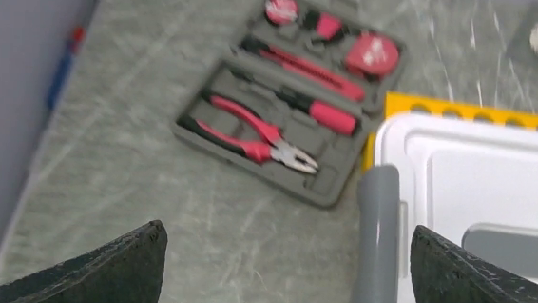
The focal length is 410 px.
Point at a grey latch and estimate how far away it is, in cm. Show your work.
Position in the image: (375, 237)
Edges: (359, 240), (398, 242)
Apparent size = sqrt((398 - 359)**2 + (242 - 240)**2) = 39 px
Real size ~ 2.6 cm
Depth = focal length * real size / apparent size = 410 * 2.6 / 39 = 27.3 cm
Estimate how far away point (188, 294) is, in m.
0.398
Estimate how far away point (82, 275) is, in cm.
9.3
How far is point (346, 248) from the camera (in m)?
0.431
